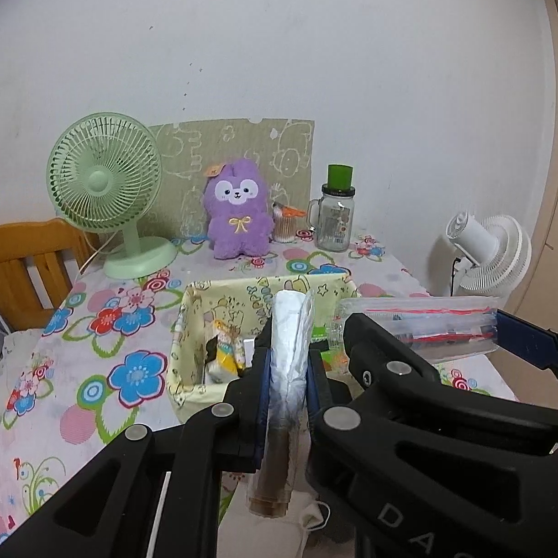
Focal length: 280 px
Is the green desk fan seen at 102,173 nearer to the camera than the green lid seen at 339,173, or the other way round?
Closer: the green desk fan

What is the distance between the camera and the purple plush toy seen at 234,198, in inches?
Maybe 21 inches.

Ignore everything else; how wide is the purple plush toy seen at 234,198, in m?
I'd say 0.12 metres.

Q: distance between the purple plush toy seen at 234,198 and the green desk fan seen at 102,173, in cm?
Somewhere around 27 centimetres.

